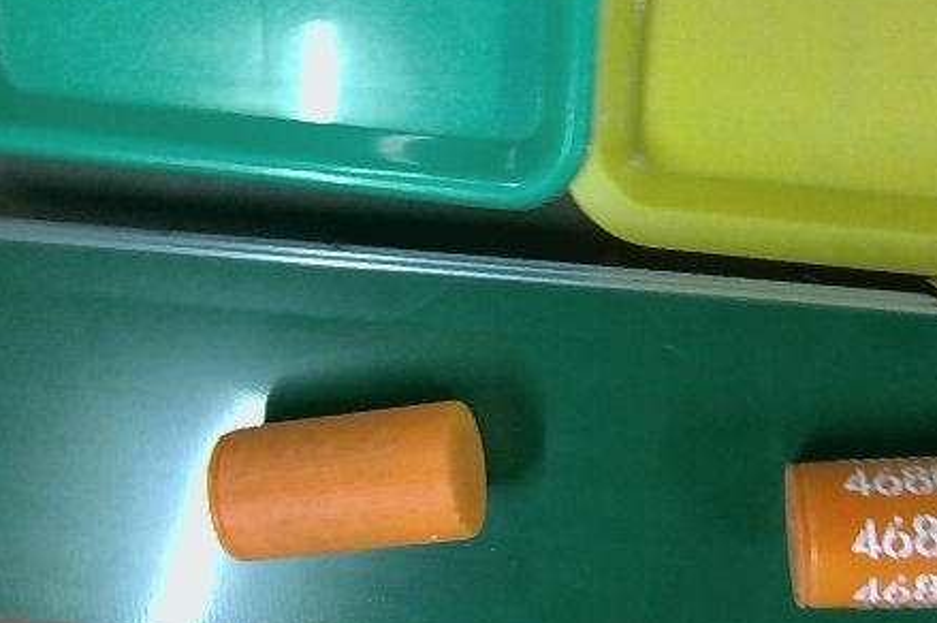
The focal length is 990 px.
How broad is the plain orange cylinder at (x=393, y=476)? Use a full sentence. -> The plain orange cylinder at (x=393, y=476) measures 4.3 cm across.
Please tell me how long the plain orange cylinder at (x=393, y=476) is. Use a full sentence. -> The maximum extent of the plain orange cylinder at (x=393, y=476) is roughly 8.9 cm.
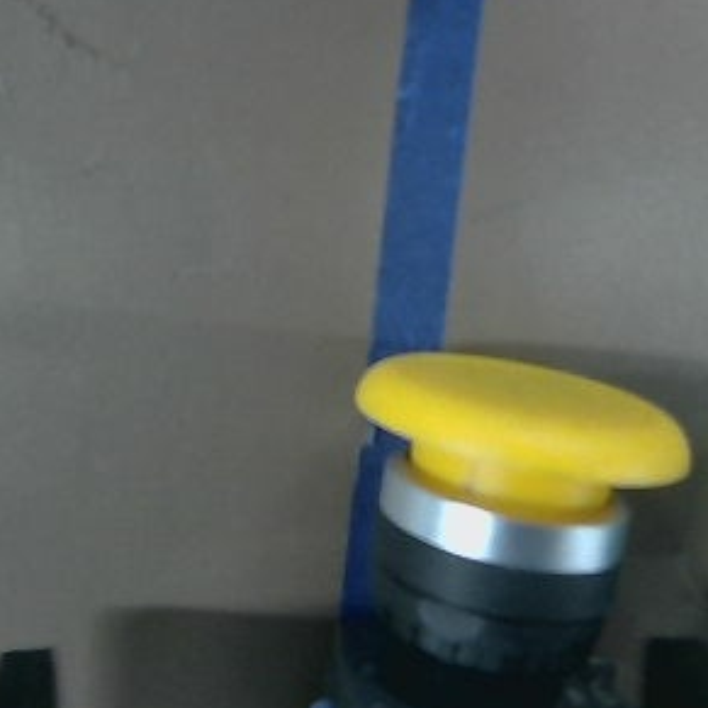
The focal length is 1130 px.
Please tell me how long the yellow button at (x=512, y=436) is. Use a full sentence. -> The maximum extent of the yellow button at (x=512, y=436) is roughly 3.8 cm.
